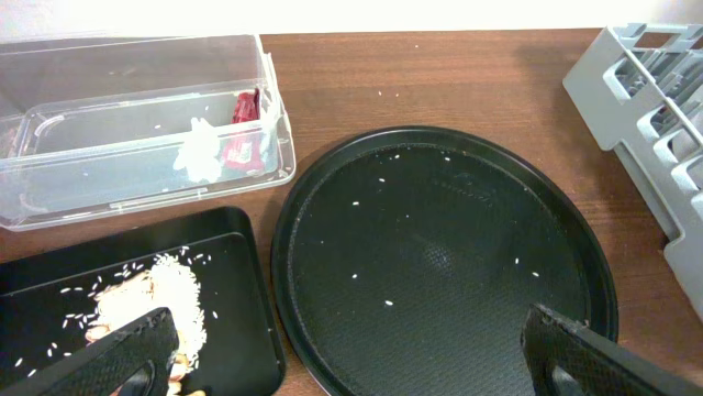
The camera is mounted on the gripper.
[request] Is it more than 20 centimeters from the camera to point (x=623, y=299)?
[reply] yes
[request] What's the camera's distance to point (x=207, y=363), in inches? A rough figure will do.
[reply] The camera is 13 inches from point (x=207, y=363).
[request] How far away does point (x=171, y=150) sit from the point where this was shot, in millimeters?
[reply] Looks like 347 millimeters.
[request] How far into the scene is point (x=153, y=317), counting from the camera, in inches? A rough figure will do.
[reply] Depth: 3 inches.
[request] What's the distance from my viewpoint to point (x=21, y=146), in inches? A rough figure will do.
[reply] About 17 inches from the camera.
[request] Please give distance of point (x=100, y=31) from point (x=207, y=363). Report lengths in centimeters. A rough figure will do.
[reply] Somewhere around 57 centimeters.
